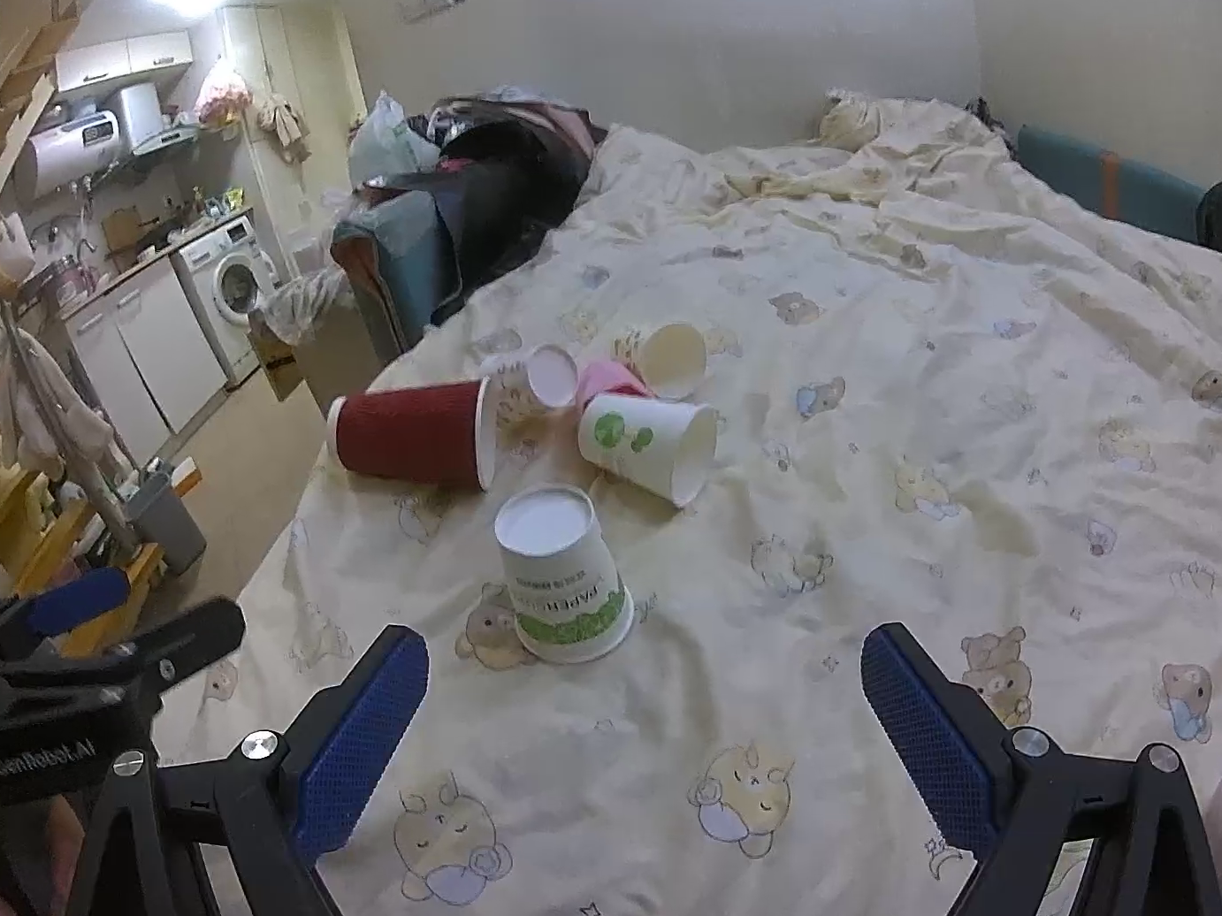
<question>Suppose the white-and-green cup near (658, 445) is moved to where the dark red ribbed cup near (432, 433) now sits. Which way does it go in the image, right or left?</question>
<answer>left</answer>
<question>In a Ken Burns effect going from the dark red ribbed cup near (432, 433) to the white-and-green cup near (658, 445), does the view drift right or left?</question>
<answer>right</answer>
